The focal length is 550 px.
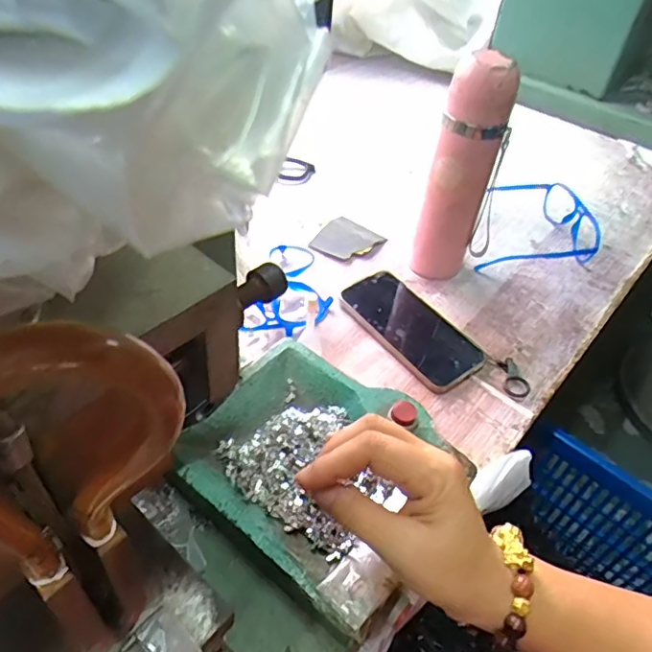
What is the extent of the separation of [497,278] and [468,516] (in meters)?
0.419

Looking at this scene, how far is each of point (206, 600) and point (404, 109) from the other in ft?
3.654

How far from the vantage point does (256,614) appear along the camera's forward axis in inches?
13.48

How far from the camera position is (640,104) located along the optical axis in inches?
35.85

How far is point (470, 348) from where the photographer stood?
0.567 m

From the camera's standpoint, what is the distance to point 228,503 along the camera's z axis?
1.185 feet

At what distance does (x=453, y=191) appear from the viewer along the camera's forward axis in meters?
0.568

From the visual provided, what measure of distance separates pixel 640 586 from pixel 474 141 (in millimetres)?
899

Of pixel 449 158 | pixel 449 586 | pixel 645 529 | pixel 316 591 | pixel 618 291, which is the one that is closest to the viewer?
pixel 449 586

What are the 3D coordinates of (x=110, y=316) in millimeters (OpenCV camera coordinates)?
(-51, -2, 130)

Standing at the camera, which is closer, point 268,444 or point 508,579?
point 508,579

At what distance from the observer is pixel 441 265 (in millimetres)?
638

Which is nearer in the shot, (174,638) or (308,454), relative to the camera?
(174,638)

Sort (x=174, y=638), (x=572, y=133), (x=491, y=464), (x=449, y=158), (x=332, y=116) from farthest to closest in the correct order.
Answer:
(x=332, y=116) > (x=572, y=133) > (x=449, y=158) > (x=491, y=464) > (x=174, y=638)

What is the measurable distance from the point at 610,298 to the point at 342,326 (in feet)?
1.067

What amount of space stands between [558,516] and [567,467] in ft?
0.513

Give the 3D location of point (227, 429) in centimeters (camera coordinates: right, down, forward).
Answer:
(-7.4, 7.8, 41.3)

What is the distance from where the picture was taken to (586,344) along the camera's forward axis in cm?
59.5

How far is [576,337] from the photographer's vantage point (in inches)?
23.66

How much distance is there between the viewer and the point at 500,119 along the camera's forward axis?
0.511 m

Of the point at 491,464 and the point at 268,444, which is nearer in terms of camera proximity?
the point at 268,444

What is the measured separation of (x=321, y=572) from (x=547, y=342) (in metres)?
0.378

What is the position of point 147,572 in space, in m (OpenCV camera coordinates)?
(-0.072, 0.099, 0.221)
